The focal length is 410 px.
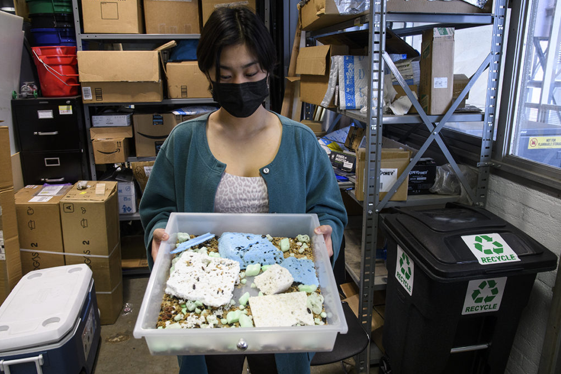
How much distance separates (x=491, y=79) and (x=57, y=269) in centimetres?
239

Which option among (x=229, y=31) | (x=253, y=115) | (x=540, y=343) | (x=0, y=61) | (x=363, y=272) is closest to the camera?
(x=229, y=31)

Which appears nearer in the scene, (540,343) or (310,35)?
(540,343)

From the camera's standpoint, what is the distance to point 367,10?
70.3 inches

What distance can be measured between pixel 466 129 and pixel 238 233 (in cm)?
168

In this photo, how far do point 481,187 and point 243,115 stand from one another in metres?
1.29

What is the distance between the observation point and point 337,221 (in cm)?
128

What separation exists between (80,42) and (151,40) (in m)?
0.56

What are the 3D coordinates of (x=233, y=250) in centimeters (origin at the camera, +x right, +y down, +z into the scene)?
(-12, 16, 107)

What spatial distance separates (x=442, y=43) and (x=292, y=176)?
1.01 m

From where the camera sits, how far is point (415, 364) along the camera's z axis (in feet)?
5.57

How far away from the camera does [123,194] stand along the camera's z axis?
9.81 feet

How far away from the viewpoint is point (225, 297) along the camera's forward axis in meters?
0.90

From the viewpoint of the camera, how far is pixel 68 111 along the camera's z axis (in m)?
2.77

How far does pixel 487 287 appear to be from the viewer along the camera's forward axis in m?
1.54

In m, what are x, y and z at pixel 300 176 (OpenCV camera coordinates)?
(0.06, -0.03, 1.24)

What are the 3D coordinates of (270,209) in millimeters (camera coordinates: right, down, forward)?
(-29, 68, 1215)

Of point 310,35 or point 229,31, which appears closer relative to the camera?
point 229,31

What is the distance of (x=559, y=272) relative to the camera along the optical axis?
145 cm

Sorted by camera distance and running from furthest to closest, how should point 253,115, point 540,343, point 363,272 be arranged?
point 363,272 > point 540,343 > point 253,115

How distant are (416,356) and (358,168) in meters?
0.85

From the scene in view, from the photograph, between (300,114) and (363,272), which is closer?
(363,272)

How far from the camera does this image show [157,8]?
2.83 meters
